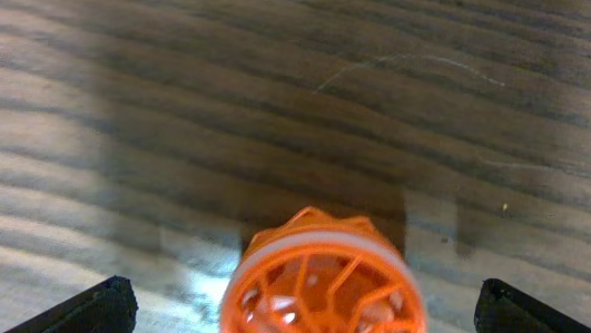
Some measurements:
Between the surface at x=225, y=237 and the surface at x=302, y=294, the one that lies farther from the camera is the surface at x=225, y=237.
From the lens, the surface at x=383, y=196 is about 4.1 inches away.
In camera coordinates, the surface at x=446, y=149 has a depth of 4.0 inches.
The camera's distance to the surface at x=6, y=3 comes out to 3.8 inches.
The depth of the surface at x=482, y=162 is 4.0 inches.
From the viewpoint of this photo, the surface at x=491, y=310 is 3.4 inches away.
